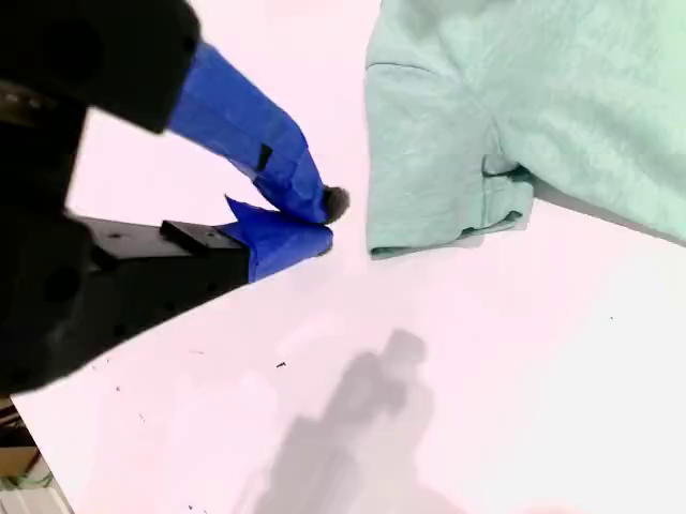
Operator: what depth is the spot at (516,420) at
A) 279 millimetres
B) 145 millimetres
Robot: B)
Operator: what depth is the spot at (566,349) at
A) 143 millimetres
B) 66 millimetres
Robot: A)
Operator: what depth is the spot at (144,145) at
A) 516 millimetres
B) 304 millimetres
Robot: B)
